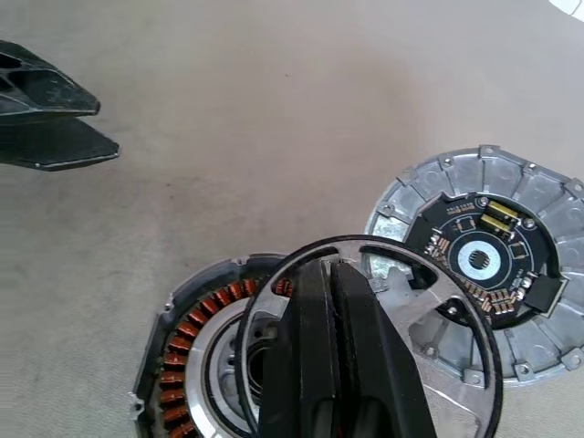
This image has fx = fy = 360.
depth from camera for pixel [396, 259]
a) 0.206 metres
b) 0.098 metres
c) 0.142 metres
c
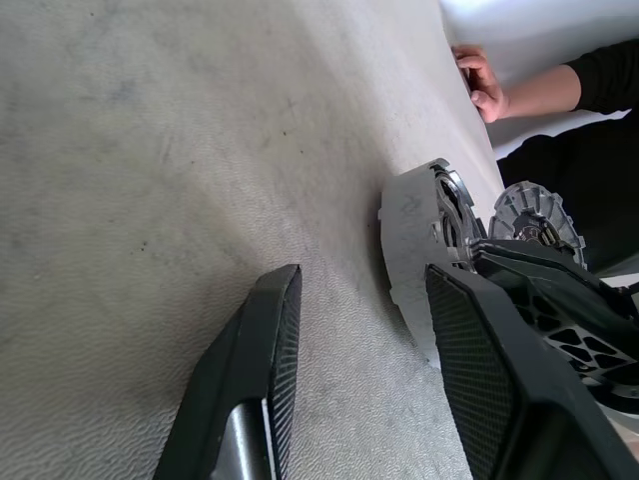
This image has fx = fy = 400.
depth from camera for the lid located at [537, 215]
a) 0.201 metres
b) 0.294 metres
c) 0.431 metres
a
